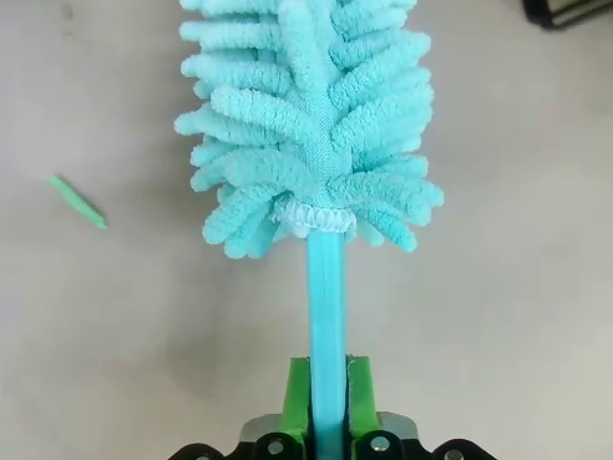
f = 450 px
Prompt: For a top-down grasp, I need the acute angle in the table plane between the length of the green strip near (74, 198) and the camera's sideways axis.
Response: 44 degrees

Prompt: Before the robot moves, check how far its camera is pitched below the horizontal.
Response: 75 degrees

